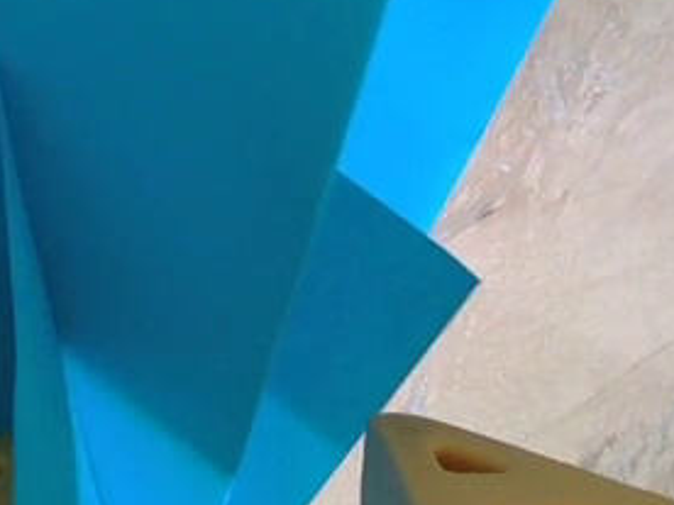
Which of the two, point 667,215 or point 74,342, is further from the camera?
Answer: point 667,215
Tell me the distance from the viewpoint to point 30,247. Answer in centimeters.
Answer: 8.5 cm
What's the range from the camera to point 611,235, in centimeters?
Answer: 20.1 cm
